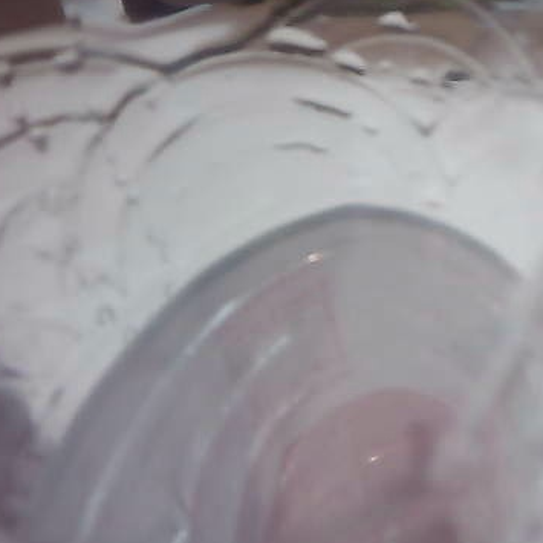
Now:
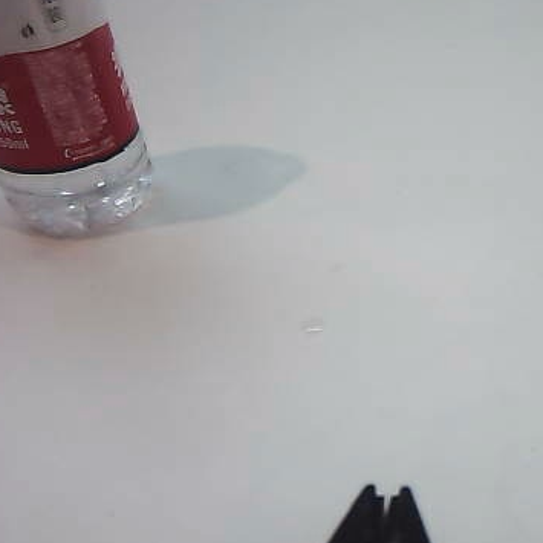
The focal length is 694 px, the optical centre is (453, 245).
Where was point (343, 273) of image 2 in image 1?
out of view
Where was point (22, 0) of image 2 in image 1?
out of view
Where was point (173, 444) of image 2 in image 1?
out of view
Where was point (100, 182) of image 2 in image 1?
out of view
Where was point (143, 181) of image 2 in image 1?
out of view
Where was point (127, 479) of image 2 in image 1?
out of view
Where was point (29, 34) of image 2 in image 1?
out of view
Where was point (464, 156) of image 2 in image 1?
out of view
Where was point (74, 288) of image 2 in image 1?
out of view
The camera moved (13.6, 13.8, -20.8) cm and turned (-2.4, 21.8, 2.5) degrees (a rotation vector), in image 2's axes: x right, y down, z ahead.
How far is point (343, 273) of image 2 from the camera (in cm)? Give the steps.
In image 1: out of view, so can't triangulate
Estimated depth ~ 31.0 cm
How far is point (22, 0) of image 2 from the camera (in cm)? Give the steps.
In image 1: out of view, so can't triangulate
Estimated depth ~ 25.9 cm
